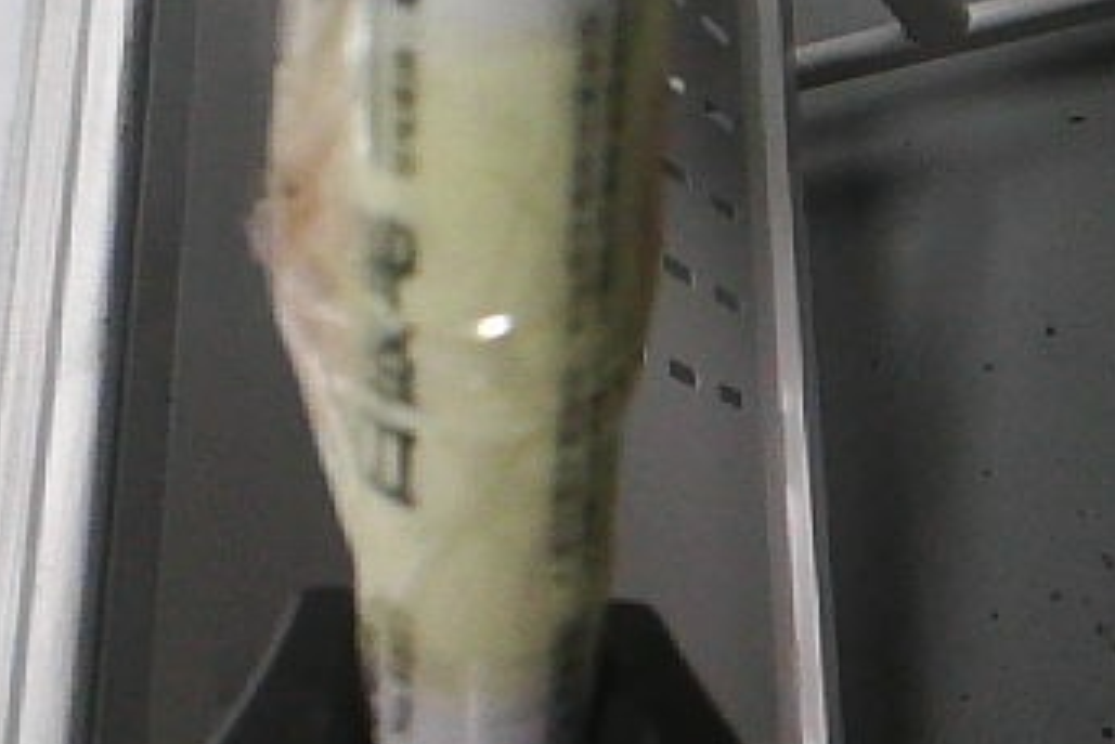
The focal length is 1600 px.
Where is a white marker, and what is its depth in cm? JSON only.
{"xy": [459, 222], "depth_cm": 8.9}
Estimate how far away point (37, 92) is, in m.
0.272
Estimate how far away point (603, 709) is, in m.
0.096
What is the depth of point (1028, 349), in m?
1.018
